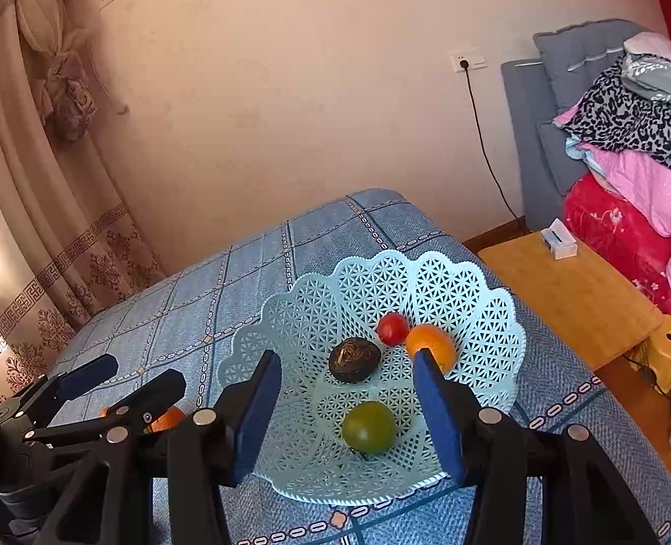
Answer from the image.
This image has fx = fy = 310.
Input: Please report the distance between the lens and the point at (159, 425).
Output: 9.5 inches.
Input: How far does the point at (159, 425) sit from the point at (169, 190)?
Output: 43.4 inches.
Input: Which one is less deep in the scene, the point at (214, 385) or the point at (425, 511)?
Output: The point at (425, 511).
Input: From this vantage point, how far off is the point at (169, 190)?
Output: 43.4 inches.
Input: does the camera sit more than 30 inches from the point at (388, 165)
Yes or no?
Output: Yes.
